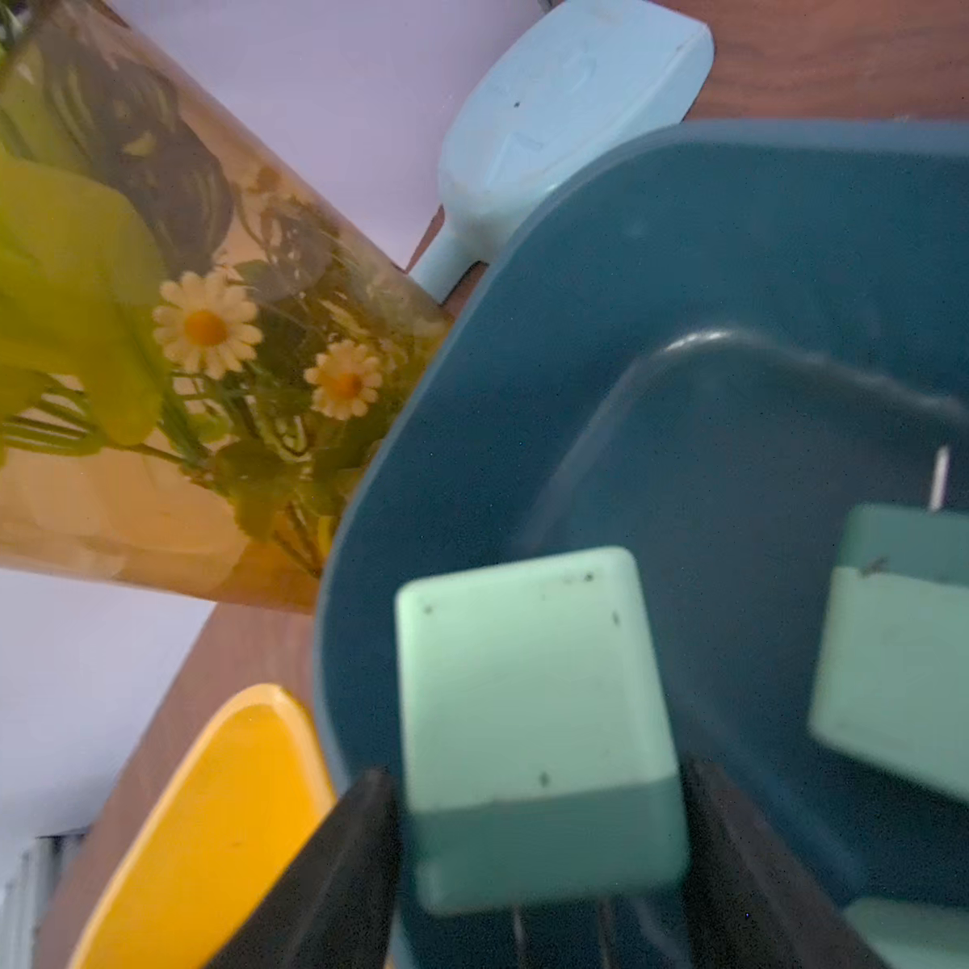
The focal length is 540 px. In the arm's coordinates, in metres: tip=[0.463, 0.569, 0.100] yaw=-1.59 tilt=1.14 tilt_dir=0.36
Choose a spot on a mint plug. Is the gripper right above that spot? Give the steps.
Mint plug: at (532, 670)
Where the gripper would land: (520, 797)
Error right in the image ~ 0.016 m
Error up in the image ~ 0.014 m
Image right, in the arm's axes = (cos(yaw), sin(yaw)) = (cos(-1.59), sin(-1.59)) = (-0.019, -1.000)
Image up, in the arm's axes = (-sin(yaw), cos(yaw)) = (1.000, -0.019)
Move = error right * image right + error up * image up = 0.016 * (-0.019, -1.000) + 0.014 * (1.000, -0.019) = (0.014, -0.016) m
Goal = tip + move = (0.463, 0.569) + (0.014, -0.016) = (0.477, 0.553) m
Length of the move = sqrt(0.014**2 + (-0.016)**2) = 0.021 m
Lined up (within 0.02 m)? 0.021 >= 0.02, so no
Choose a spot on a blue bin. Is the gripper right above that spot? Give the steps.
Blue bin: at (810, 250)
Where the gripper would land: (520, 797)
Error right in the image ~ 0.069 m
Error up in the image ~ 0.107 m
Image right, in the arm's axes = (cos(yaw), sin(yaw)) = (cos(-1.59), sin(-1.59)) = (-0.019, -1.000)
Image up, in the arm's axes = (-sin(yaw), cos(yaw)) = (1.000, -0.019)
Move = error right * image right + error up * image up = 0.069 * (-0.019, -1.000) + 0.107 * (1.000, -0.019) = (0.106, -0.071) m
Goal = tip + move = (0.463, 0.569) + (0.106, -0.071) = (0.569, 0.498) m
Length of the move = sqrt(0.106**2 + (-0.071)**2) = 0.128 m
Lined up (within 0.02 m)? 0.128 >= 0.02, so no
